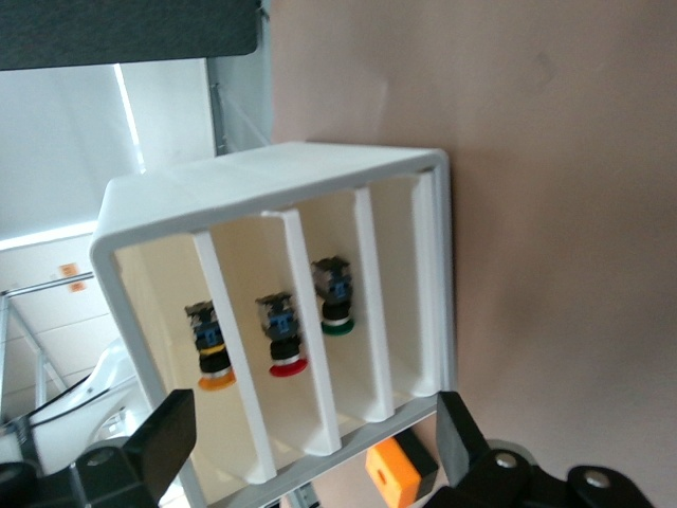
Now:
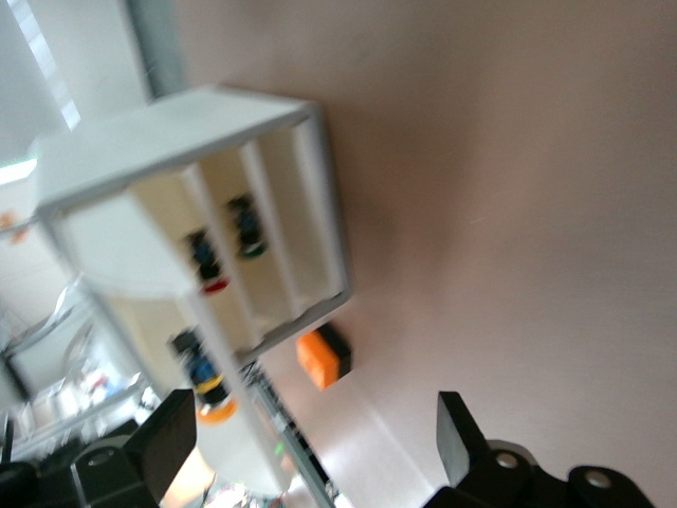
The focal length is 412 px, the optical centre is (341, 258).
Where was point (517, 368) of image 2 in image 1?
out of view
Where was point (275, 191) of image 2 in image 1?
[376, 254]
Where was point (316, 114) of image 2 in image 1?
[443, 166]
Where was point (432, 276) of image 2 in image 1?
[612, 390]
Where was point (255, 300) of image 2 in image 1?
[333, 389]
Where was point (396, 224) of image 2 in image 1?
[553, 310]
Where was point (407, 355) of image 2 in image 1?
hidden
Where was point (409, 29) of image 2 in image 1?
[638, 34]
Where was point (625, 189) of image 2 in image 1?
out of view
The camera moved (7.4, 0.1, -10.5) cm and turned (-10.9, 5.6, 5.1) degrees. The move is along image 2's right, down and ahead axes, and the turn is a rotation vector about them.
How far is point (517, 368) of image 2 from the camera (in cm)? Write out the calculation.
In image 1: out of view, so can't triangulate
Estimated depth ≈ 37.1 cm
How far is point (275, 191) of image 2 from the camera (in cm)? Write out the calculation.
In image 1: (376, 254)
Lens distortion: small
Corrected for the turn = (376, 254) rotated by (10.9, -5.6, -5.1) degrees = (332, 173)
Shift in x = 332 − 275 = 57 px
Pixels from centre = 332 − 341 = -9 px
Depth = (focal length × move right − pixels from centre × move ahead) ÷ shift = (412 × 7.4 − (-9) × (-10.5)) ÷ 57 = (3048.8 − 94.5) ÷ 57 = 2954.3 ÷ 57 = 51.8 cm
